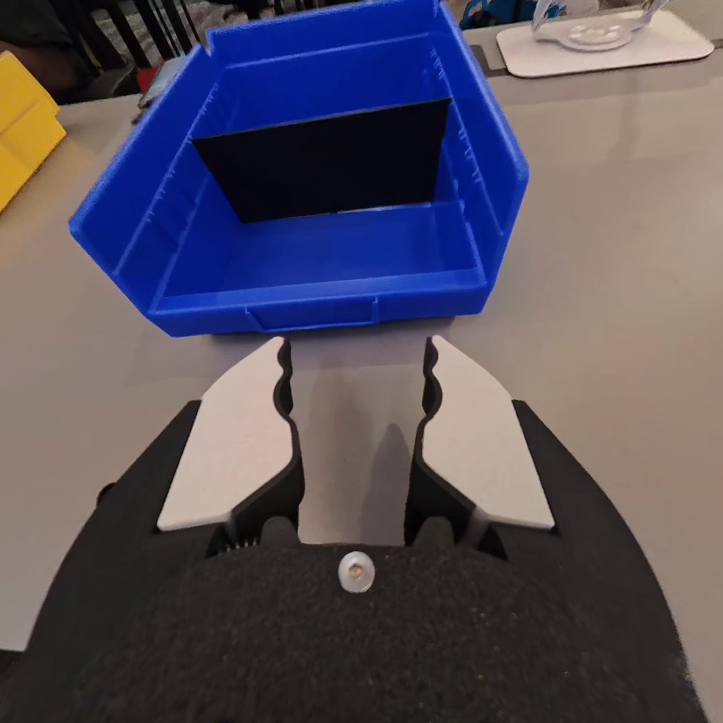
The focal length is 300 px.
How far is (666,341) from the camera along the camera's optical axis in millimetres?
189

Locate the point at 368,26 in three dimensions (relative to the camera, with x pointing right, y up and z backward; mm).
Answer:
(7, 305, -276)

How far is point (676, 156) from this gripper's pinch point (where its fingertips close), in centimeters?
35.9

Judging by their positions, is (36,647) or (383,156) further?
(383,156)

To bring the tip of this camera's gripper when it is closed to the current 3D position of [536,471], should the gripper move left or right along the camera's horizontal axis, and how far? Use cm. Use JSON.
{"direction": "right", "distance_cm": 4.1}

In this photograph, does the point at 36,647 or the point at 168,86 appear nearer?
the point at 36,647

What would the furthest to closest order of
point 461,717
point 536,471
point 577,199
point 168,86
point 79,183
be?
point 79,183 → point 577,199 → point 168,86 → point 536,471 → point 461,717

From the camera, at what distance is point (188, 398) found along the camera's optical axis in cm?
20.9

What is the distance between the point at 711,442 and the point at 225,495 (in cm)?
23.3

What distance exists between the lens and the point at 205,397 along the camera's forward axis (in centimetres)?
9.1

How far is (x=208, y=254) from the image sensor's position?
0.241 m

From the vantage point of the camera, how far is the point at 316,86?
12.21 inches

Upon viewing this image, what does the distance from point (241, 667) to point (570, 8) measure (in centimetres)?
266.8

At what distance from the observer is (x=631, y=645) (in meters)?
0.045

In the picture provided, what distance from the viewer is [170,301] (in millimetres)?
186

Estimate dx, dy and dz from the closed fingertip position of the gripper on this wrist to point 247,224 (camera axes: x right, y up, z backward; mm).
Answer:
(-109, 122, -150)

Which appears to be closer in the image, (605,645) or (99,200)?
(605,645)

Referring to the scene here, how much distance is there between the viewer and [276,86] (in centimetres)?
30.9

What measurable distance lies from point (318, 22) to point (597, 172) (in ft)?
0.940

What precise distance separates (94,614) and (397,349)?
0.595 ft

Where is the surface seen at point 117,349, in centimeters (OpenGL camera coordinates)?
(-19.2, 0.9, -23.9)

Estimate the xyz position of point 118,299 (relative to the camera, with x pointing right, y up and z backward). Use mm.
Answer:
(-214, 55, -267)

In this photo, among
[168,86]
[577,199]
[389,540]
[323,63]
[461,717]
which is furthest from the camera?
[323,63]

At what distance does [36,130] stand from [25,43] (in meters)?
0.324

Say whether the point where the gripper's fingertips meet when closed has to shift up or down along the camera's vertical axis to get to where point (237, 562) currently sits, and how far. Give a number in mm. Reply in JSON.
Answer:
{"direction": "down", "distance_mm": 43}

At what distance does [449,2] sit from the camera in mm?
2637

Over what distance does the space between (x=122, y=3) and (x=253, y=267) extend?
10.326ft
